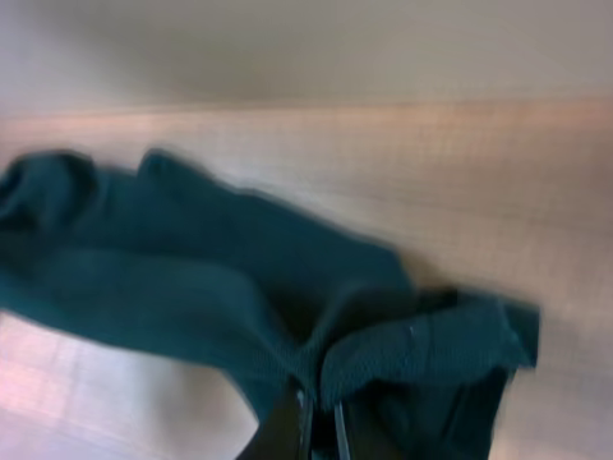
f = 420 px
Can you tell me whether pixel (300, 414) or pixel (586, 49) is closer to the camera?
Closer: pixel (300, 414)
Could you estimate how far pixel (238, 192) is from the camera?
Maybe 44.1 cm.
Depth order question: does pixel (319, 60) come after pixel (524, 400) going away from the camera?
yes
